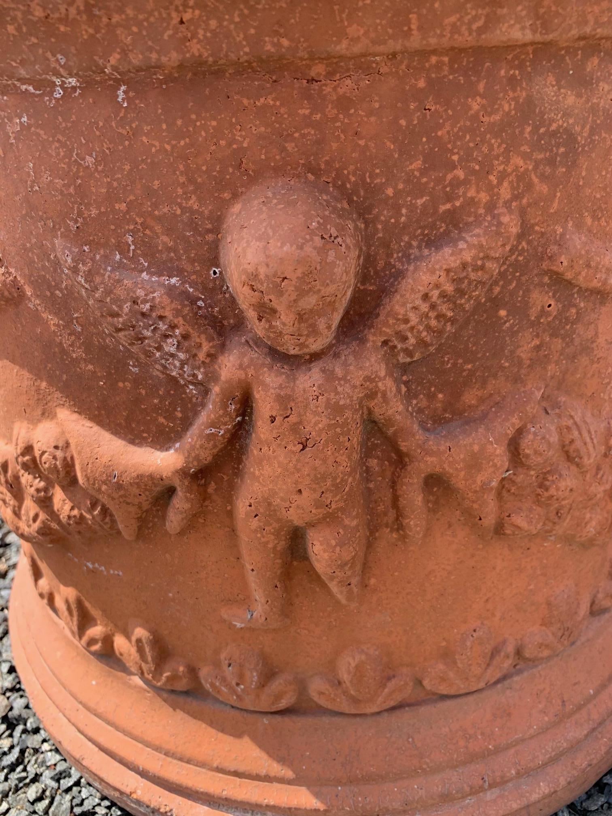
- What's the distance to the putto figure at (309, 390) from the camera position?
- 55.3 centimetres.
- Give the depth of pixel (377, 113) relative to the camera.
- 52.2 centimetres.
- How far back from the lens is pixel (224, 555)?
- 64.3 centimetres.
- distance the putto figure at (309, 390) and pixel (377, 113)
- 15.1 centimetres.
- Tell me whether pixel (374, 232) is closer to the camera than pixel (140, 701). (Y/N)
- Y.
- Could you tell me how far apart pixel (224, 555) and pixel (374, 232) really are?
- 23.1 centimetres.
